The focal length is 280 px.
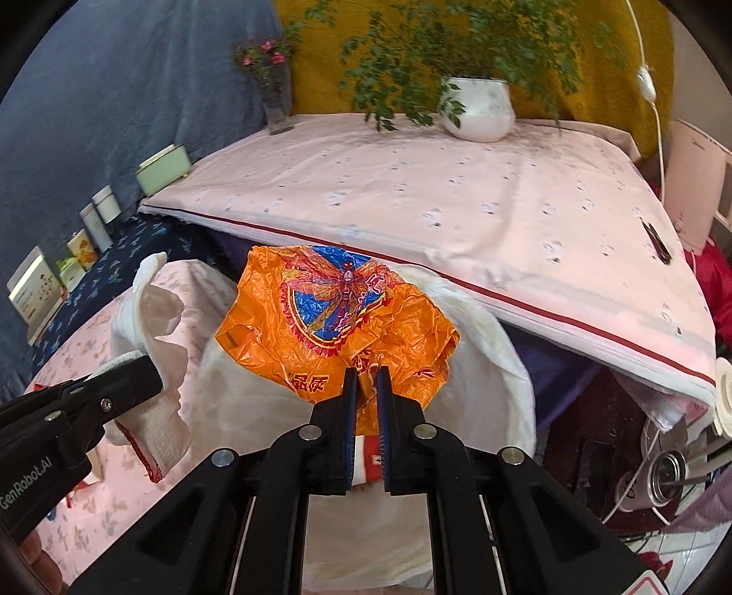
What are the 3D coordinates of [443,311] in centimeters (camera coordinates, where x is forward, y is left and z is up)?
(22.1, -6.0, -0.3)

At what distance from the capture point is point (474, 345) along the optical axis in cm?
20.1

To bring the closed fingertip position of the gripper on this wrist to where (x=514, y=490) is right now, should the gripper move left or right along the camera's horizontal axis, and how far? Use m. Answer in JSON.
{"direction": "right", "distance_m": 0.035}

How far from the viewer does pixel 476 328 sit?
19.9 centimetres

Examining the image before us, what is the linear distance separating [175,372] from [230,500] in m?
0.084

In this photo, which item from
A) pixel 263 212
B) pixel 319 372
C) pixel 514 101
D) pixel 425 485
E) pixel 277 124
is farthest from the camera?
pixel 277 124

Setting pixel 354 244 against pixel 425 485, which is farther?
pixel 354 244

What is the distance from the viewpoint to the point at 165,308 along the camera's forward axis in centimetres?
11.4

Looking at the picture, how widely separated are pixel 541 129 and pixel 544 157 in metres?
0.258

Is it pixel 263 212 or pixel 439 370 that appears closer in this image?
pixel 439 370

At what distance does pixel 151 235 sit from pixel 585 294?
3.047 ft

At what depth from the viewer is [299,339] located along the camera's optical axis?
0.143 metres

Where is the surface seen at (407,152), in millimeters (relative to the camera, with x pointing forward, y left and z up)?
(445, -69, 275)

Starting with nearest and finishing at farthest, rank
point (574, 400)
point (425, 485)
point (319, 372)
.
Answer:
point (425, 485), point (319, 372), point (574, 400)

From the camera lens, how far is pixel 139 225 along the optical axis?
72.2cm

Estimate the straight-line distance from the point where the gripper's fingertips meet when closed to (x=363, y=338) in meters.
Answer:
0.023

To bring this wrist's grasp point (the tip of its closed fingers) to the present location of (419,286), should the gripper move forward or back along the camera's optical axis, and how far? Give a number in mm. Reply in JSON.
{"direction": "forward", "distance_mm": 104}

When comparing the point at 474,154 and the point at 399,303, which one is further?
the point at 474,154

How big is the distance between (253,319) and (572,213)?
345 mm

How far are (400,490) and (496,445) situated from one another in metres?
0.130

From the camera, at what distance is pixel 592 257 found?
0.203 m

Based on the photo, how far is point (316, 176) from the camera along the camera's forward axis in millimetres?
418

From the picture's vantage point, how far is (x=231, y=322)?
0.476ft

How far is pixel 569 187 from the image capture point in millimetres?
306

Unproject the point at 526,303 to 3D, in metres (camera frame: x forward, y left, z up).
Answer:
(0.193, -0.121, 0.003)

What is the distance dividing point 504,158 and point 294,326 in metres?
0.445

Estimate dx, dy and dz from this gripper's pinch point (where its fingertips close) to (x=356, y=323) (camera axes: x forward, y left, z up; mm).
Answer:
(7, 7, 29)
